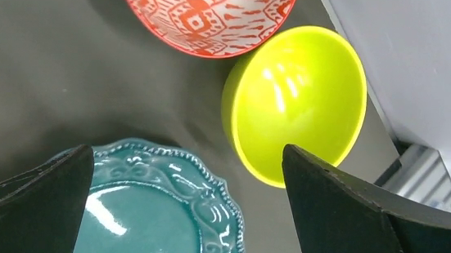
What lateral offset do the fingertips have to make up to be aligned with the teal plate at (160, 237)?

Left: 0.024 m

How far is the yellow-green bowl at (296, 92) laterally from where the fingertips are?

Right: 0.087 m

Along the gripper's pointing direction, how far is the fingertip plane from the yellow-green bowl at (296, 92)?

0.098 m

